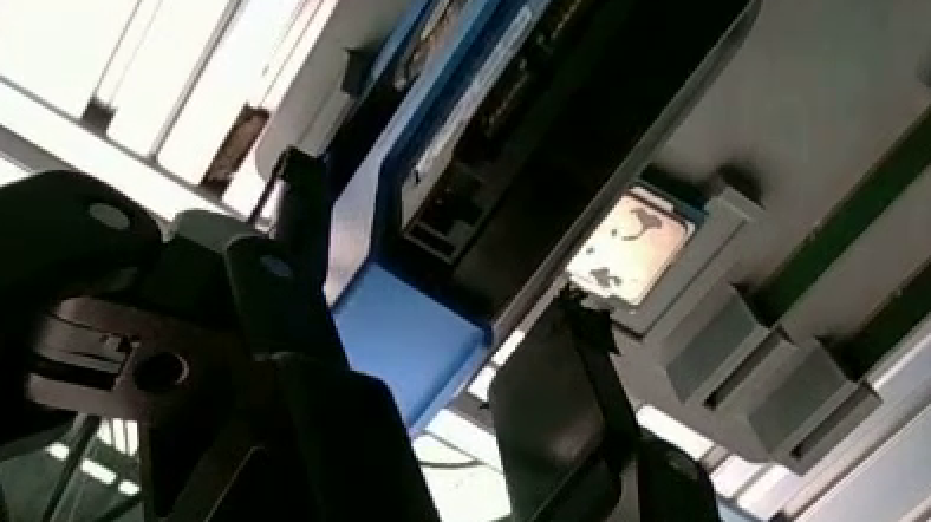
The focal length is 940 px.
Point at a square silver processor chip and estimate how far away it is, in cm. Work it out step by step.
Position in the image: (639, 239)
Edge pixels: (596, 294), (668, 201)
Size in pixels = √((668 − 596)² + (294 − 201)²) = 118 px
Real size ≈ 3.4 cm
Distance from the camera = focal length × real size ÷ size in pixels = 940 × 3.4 ÷ 118 = 27.1 cm
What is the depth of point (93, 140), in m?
0.284
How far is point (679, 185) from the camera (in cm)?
27.3
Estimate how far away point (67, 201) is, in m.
0.103
